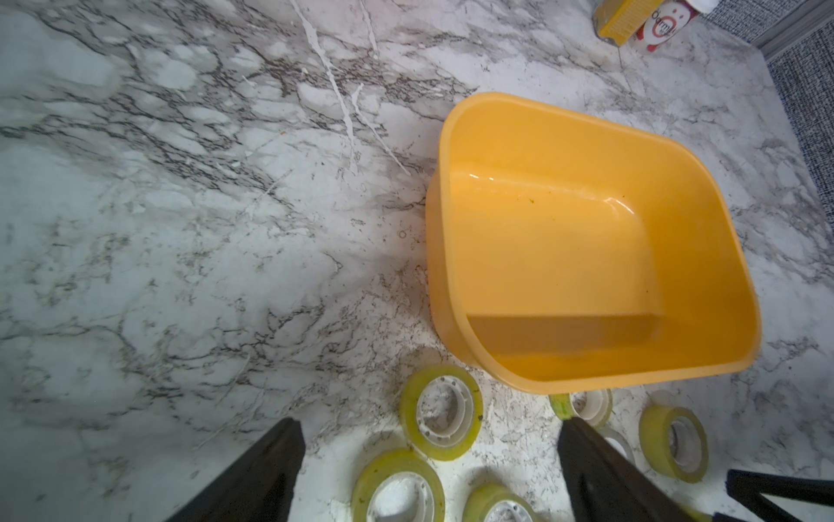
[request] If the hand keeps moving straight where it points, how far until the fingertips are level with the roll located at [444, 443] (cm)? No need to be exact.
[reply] 4
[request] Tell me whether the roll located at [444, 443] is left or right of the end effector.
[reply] right
